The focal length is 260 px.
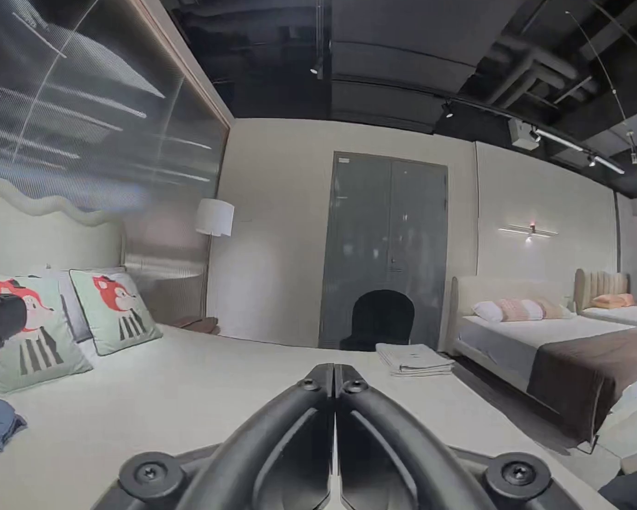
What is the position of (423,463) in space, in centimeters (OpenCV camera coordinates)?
(2.6, 5.4, 5.0)

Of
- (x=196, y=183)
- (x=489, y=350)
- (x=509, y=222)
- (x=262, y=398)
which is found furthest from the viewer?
(x=509, y=222)

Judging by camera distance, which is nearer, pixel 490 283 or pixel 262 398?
pixel 262 398

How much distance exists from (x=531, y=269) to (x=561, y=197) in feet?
4.46

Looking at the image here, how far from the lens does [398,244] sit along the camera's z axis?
115.01 inches

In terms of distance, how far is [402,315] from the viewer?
1.93m

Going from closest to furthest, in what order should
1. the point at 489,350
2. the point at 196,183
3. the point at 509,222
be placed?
the point at 489,350
the point at 196,183
the point at 509,222

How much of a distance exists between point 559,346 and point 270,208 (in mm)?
3052

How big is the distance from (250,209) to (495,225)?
3.06 metres

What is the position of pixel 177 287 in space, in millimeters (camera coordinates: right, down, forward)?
(-1374, 314, 2331)

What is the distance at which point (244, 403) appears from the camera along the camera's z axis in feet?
2.31

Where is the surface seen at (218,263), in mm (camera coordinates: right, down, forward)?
(-1187, 100, 2970)

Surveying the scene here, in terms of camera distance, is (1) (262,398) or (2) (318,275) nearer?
(1) (262,398)

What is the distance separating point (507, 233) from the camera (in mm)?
2825

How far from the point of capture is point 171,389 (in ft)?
2.30

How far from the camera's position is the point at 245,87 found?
3.17 meters

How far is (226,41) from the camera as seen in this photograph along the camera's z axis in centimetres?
260.6

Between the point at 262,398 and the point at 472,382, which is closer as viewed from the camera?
the point at 262,398

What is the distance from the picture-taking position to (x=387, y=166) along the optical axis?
2967 millimetres

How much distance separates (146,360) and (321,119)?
122.73 inches

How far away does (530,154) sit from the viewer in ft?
9.61

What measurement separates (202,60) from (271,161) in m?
2.05

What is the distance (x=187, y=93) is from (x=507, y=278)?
4.06 meters
